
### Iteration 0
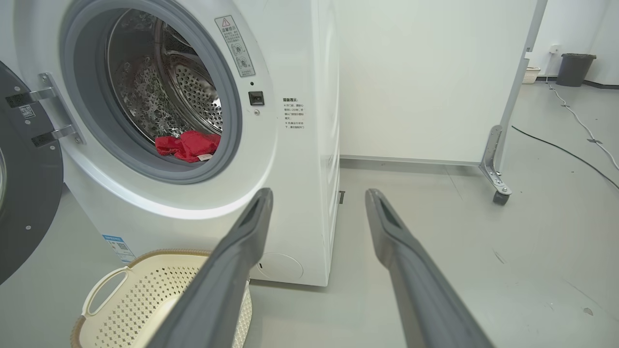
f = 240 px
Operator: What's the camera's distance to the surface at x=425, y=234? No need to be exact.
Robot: around 0.68 m
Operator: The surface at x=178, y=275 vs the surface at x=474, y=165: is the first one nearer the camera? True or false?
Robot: true
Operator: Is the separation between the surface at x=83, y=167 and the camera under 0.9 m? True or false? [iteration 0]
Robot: true

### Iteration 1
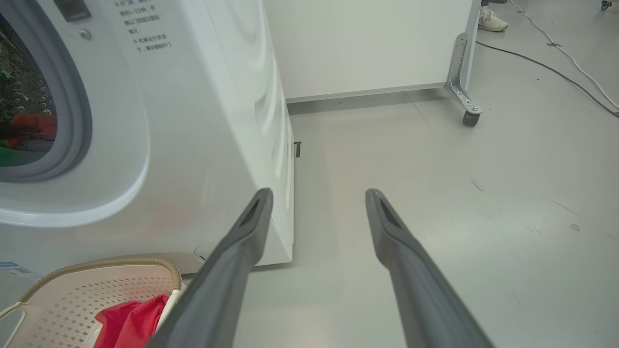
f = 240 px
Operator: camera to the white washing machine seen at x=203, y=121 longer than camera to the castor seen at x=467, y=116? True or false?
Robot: false
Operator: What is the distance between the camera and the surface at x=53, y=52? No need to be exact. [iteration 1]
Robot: around 0.19 m
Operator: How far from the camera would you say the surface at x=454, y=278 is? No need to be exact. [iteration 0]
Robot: around 0.55 m
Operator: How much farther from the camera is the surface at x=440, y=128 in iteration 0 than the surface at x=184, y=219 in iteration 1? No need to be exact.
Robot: 0.50 m
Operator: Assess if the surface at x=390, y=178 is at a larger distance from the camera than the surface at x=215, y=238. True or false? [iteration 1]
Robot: true
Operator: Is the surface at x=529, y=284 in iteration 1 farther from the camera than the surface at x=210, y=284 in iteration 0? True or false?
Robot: true
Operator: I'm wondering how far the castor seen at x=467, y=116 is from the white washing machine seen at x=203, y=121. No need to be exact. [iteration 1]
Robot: around 0.73 m
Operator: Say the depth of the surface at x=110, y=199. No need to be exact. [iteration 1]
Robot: around 0.30 m
